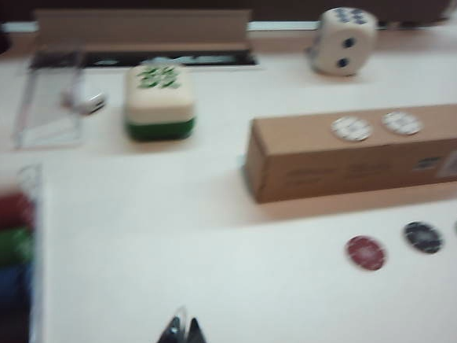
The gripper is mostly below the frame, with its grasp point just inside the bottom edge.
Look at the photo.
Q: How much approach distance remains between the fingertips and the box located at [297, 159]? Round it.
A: About 26 cm, forward only.
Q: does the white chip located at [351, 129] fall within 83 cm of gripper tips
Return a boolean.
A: True
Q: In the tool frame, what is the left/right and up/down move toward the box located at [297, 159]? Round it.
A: To line the gripper up with the box located at [297, 159] in its own frame, it should move 9 cm right and 7 cm down.
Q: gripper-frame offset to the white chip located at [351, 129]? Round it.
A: The gripper should go 15 cm right, 5 cm down and 30 cm forward.
